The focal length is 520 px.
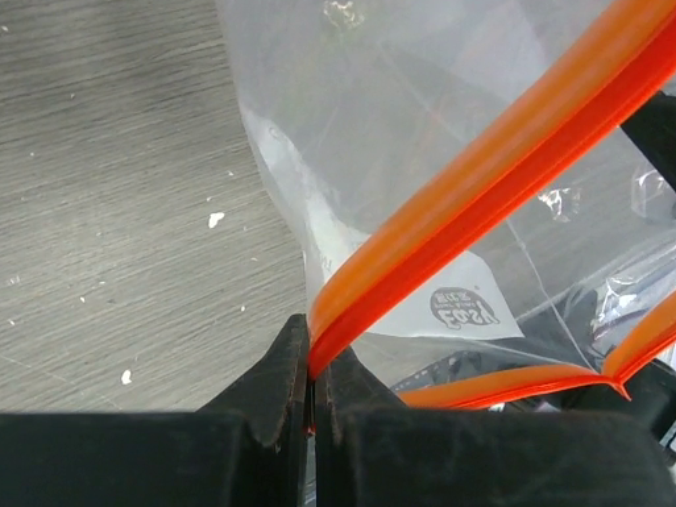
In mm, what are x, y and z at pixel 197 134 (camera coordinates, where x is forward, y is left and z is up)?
(272, 75, 63)

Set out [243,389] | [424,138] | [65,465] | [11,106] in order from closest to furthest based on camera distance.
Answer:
[65,465]
[243,389]
[11,106]
[424,138]

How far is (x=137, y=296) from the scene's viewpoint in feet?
0.931

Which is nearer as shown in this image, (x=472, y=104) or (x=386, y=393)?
(x=386, y=393)

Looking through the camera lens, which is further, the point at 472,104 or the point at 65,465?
the point at 472,104

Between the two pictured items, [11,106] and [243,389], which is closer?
[243,389]

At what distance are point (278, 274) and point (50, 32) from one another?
179 mm

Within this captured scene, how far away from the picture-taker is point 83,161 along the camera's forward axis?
9.67 inches

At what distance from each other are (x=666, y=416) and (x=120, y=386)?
0.395 metres

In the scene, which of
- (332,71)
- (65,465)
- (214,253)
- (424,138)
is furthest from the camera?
(424,138)

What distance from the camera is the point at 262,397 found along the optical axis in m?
0.085

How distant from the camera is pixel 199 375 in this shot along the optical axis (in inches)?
12.76

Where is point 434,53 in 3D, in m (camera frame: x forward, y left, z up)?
(0.346, -0.063, 0.132)

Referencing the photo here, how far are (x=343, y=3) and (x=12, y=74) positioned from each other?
0.609 feet

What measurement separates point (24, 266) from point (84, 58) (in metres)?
0.104

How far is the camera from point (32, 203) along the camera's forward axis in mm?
239

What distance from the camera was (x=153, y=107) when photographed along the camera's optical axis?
25.5cm

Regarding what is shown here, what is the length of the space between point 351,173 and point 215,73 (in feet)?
0.383

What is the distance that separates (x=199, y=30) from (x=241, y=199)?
0.091m

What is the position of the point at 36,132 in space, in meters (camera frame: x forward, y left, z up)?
(0.230, 0.138, 0.056)

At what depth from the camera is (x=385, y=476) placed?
0.104ft

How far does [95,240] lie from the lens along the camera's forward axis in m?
0.261

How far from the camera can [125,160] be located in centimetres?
25.6
